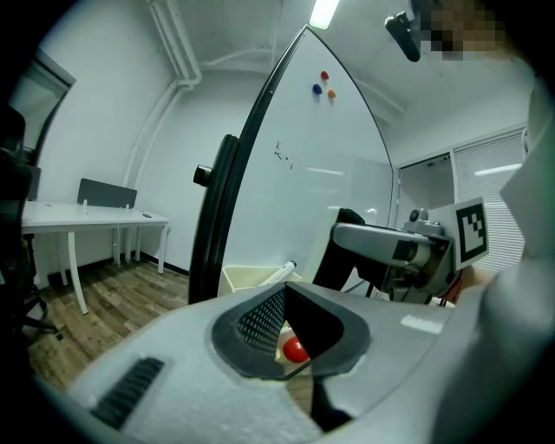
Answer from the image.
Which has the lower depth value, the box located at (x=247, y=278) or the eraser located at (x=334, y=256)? The eraser is closer.
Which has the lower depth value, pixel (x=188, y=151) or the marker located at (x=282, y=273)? The marker located at (x=282, y=273) is closer.
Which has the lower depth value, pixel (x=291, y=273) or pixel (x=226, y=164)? Pixel (x=226, y=164) is closer.
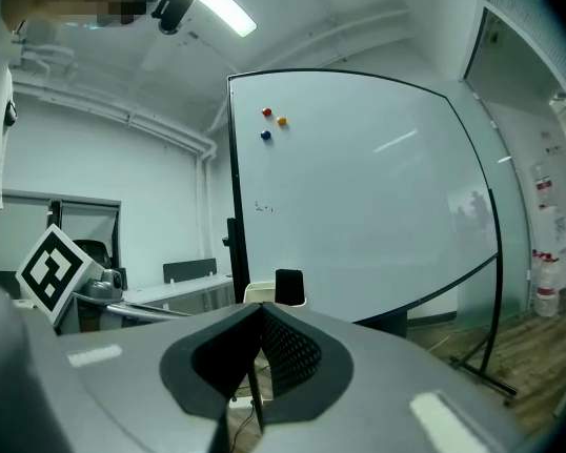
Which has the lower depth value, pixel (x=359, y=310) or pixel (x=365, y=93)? Pixel (x=359, y=310) is closer.
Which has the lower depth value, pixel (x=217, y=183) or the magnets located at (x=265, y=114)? The magnets located at (x=265, y=114) is closer.
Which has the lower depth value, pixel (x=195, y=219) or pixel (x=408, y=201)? Pixel (x=408, y=201) is closer.
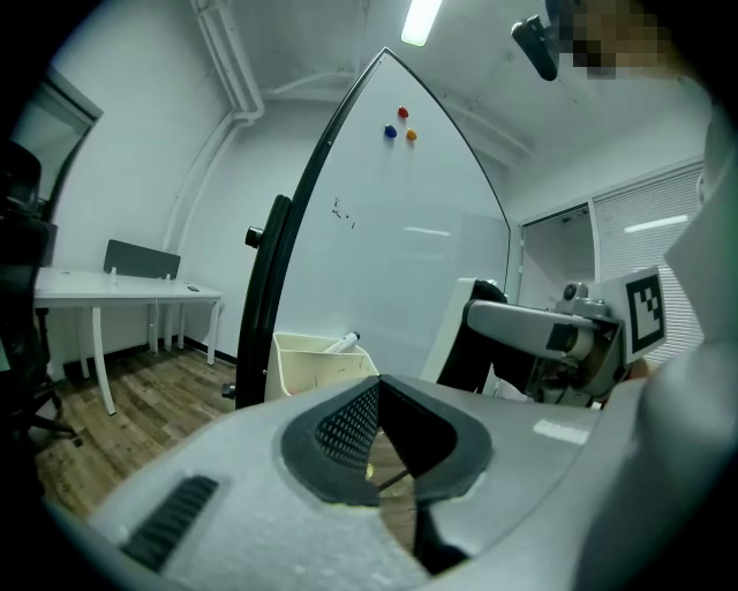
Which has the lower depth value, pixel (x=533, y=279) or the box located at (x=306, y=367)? The box located at (x=306, y=367) is closer.
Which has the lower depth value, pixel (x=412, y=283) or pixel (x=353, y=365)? Pixel (x=353, y=365) is closer.
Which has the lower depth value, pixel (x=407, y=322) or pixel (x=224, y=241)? Pixel (x=407, y=322) is closer.
